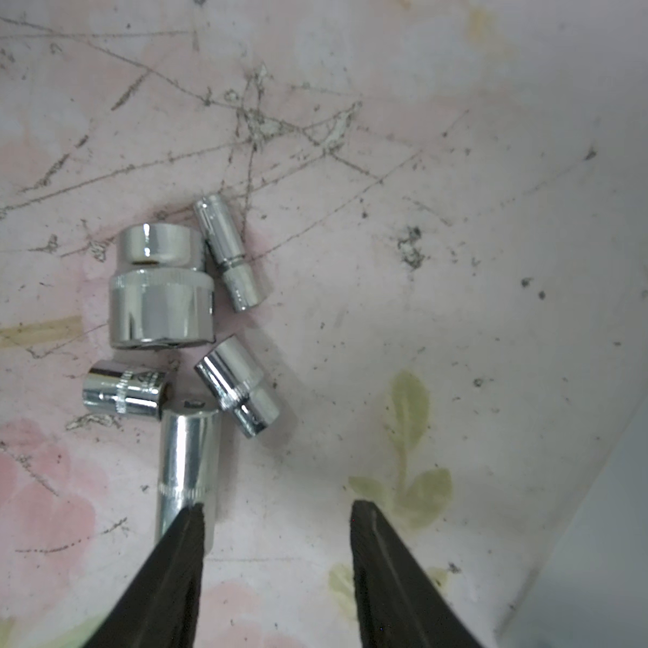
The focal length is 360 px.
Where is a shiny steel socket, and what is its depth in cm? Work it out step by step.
Pixel: (230, 370)
Endpoints: (213, 349), (268, 425)
Size in pixels = sqrt((268 - 213)**2 + (425 - 349)**2) = 94 px
True size ~ 2.8 cm
Depth = focal length * true size / size in pixels = 360 * 2.8 / 94 = 10.7 cm
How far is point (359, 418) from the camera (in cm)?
12.7
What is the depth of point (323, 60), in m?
0.123
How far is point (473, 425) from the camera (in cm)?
12.4
